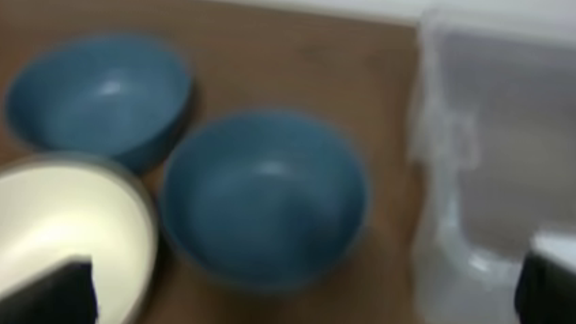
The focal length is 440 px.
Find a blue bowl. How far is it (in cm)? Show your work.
Location: (264, 191)
Edge pixels: (207, 270), (321, 124)
Apparent size = sqrt((321 - 207)^2 + (270 - 124)^2) = 185 px
Actual size: about 16.3 cm
Depth = focal length * actual size / apparent size = 440 * 16.3 / 185 = 38.8 cm
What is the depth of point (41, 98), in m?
0.439
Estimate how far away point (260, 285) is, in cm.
32.4
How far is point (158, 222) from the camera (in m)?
0.396
